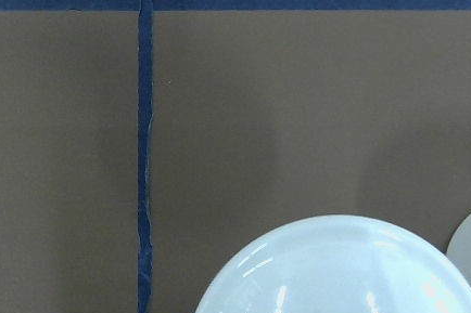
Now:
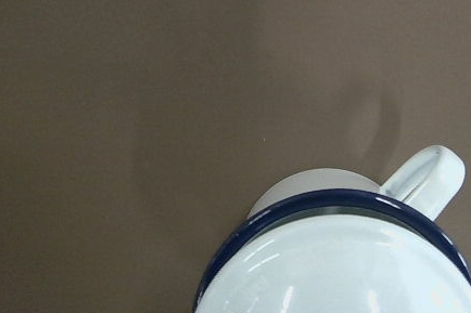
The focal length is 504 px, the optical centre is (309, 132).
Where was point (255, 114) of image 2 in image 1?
[444, 155]
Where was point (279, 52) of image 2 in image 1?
[459, 100]
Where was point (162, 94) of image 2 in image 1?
[363, 148]
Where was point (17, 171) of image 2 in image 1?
[246, 229]
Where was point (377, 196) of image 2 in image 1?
out of view
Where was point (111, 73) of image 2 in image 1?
[318, 135]
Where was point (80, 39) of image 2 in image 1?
[290, 110]
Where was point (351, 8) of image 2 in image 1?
out of view
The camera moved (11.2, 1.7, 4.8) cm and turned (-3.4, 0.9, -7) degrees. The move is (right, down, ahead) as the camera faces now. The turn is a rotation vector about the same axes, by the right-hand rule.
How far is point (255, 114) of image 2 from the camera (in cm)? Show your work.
Match in image 1: (444, 155)
Lens distortion: small
With the camera's turn undone = (444, 155) rotated by (3.4, -0.9, 7) degrees = (433, 141)
Shift in x = 433 − 255 = 178 px
Pixels from centre = 433 − 309 = 124 px
Depth = (focal length × move right − pixels from centre × move ahead) ÷ shift = (504 × 11.2 − 124 × 4.8) ÷ 178 = (5644.8 − 595.2) ÷ 178 = 5049.6 ÷ 178 = 28.4 cm
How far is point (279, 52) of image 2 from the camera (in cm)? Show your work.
Match in image 1: (459, 100)
Lens distortion: small
With the camera's turn undone = (459, 100) rotated by (3.4, -0.9, 7) degrees = (456, 88)
Shift in x = 456 − 279 = 177 px
Pixels from centre = 456 − 309 = 147 px
Depth = (focal length × move right − pixels from centre × move ahead) ÷ shift = (504 × 11.2 − 147 × 4.8) ÷ 177 = (5644.8 − 705.6) ÷ 177 = 4939.2 ÷ 177 = 27.9 cm
